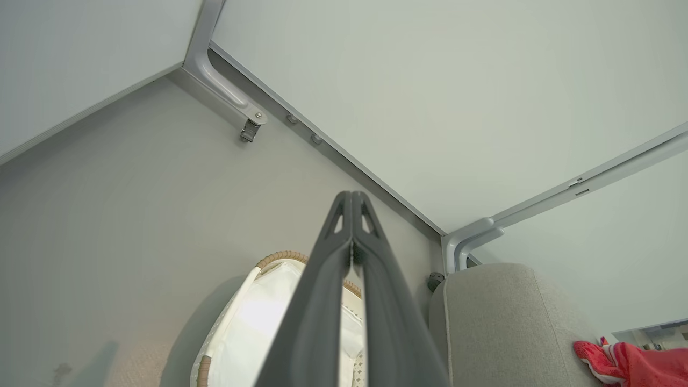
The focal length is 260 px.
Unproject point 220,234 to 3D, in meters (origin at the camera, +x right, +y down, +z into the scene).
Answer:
(-0.240, 0.097, 0.505)

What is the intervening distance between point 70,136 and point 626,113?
1110mm

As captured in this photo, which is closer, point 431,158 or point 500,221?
point 431,158

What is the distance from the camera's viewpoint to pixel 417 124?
2.205 ft

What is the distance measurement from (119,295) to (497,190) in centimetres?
88.1

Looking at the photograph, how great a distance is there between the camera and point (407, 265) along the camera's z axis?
2.684 ft

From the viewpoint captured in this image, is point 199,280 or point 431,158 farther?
point 431,158

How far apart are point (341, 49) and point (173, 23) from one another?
12.87 inches

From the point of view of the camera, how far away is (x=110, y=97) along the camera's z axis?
0.414 metres

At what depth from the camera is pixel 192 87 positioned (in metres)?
0.630

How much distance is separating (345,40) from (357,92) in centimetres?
12.0

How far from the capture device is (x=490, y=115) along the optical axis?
2.039 feet

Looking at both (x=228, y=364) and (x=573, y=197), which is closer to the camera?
(x=228, y=364)

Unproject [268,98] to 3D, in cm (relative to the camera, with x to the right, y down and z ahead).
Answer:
(-22.8, -26.0, 79.0)

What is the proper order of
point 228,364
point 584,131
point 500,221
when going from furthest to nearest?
point 500,221 > point 584,131 > point 228,364

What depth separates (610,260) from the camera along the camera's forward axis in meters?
0.844

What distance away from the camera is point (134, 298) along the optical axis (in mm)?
376

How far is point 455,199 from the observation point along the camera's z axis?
2.656ft

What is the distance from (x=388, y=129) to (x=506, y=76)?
28.5cm

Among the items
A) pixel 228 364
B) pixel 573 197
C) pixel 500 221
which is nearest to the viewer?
pixel 228 364

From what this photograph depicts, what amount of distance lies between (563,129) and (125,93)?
0.921m

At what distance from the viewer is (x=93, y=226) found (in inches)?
15.18

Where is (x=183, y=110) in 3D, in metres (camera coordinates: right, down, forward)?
(-0.365, -0.168, 0.585)
